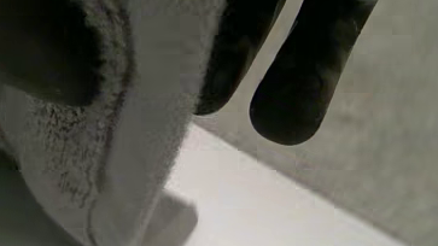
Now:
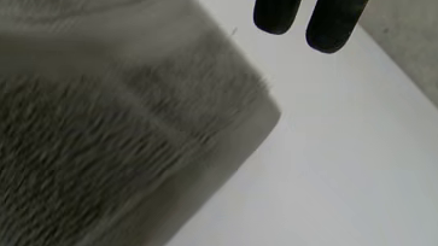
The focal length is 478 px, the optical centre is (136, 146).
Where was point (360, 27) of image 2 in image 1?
[275, 171]
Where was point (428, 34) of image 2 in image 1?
[336, 163]
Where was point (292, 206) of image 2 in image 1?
out of view
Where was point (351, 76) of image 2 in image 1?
[278, 230]
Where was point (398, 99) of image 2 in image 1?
[330, 234]
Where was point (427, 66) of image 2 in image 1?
[347, 191]
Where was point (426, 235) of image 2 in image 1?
out of view
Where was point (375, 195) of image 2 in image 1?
out of view
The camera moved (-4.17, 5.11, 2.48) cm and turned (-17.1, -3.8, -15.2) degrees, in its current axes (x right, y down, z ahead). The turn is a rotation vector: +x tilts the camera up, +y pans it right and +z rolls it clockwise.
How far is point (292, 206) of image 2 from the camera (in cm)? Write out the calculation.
Match in image 1: out of view, so can't triangulate
Depth by eye ≈ 28.2 cm
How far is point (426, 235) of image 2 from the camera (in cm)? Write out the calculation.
Match in image 1: out of view, so can't triangulate
Depth by eye ≈ 36.4 cm
